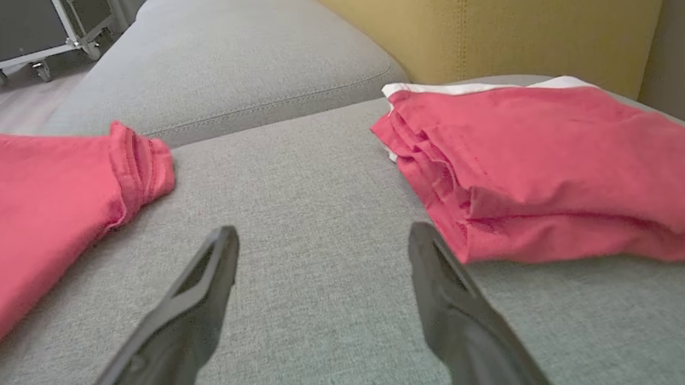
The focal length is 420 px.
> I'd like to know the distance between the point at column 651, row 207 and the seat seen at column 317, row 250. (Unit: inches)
6.0in
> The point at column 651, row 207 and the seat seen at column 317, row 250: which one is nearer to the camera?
the point at column 651, row 207
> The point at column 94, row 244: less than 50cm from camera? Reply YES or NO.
YES
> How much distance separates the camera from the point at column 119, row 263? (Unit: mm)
238mm
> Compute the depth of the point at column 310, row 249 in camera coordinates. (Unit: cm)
22.7cm
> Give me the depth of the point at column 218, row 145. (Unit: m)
0.366m
